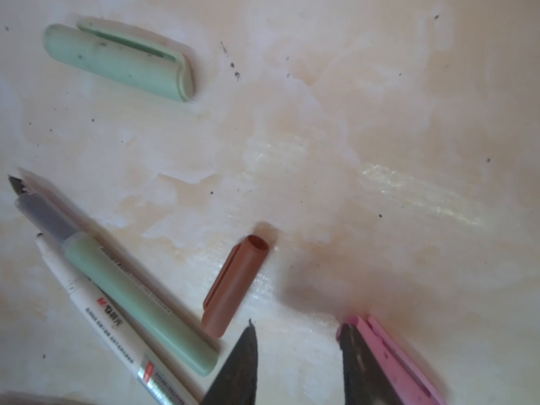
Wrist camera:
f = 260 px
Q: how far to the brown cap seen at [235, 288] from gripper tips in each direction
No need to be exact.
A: left: 25 mm, up: 6 mm, forward: 17 mm
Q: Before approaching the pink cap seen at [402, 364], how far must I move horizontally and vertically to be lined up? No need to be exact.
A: right: 43 mm, down: 19 mm
